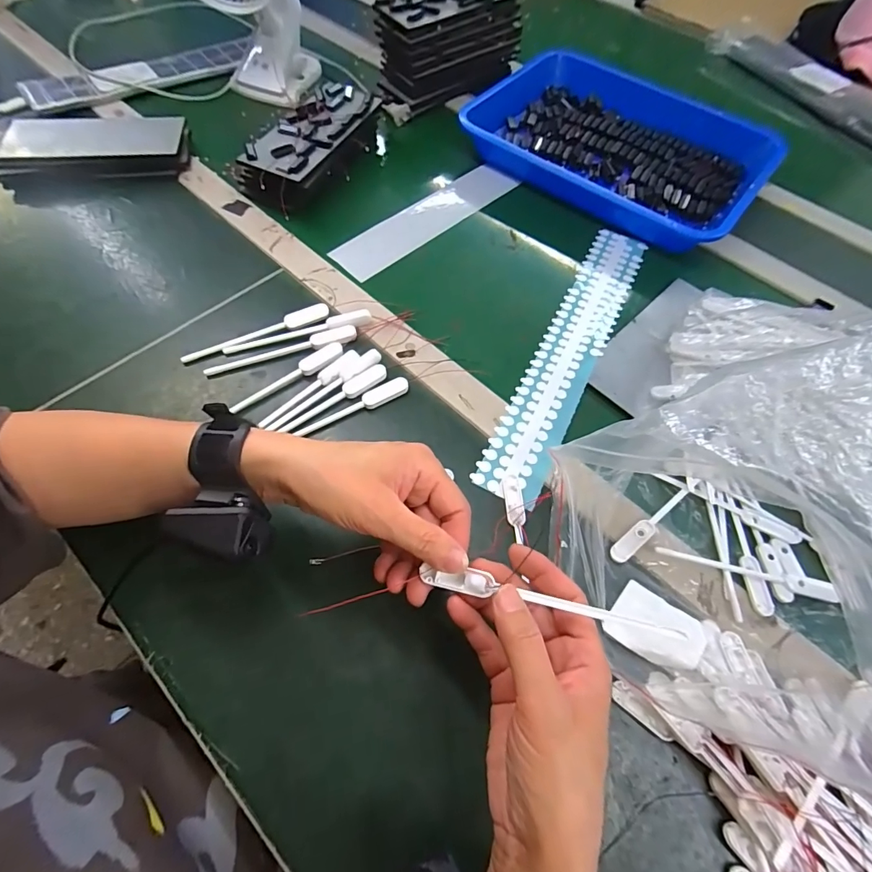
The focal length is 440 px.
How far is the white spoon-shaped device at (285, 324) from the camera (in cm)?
43.8
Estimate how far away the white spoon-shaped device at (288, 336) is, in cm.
43.8
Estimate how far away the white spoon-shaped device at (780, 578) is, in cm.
34.6
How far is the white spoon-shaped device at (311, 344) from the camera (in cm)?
42.6
